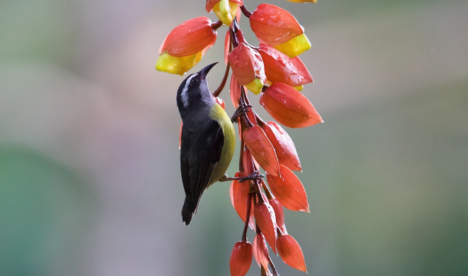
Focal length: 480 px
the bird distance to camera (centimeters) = 35
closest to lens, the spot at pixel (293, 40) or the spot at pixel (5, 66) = spot at pixel (293, 40)
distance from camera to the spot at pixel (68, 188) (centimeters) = 47
